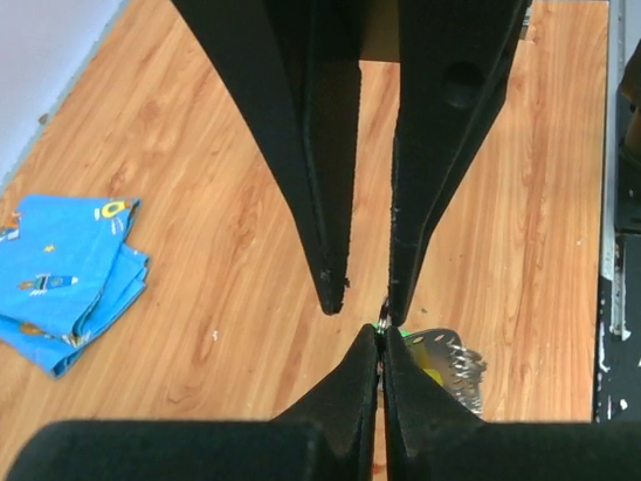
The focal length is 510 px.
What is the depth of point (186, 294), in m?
0.52
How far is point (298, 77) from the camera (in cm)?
10.0
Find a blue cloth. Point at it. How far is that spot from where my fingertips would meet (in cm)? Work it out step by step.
Where the fingertips would meet: at (379, 329), depth ≈ 14.9 cm
Blue cloth: at (47, 287), depth ≈ 52.4 cm
Forward = object depth − fingertip depth = 52.4 − 14.9 = 37.5 cm
Right of the fingertips ≈ -35.0 cm
Down from the fingertips ≈ 0.4 cm
Distance = √(forward² + right² + down²) = √(37.5² + (-35.0)² + 0.4²) = 51.3 cm
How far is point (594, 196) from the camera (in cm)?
51.4
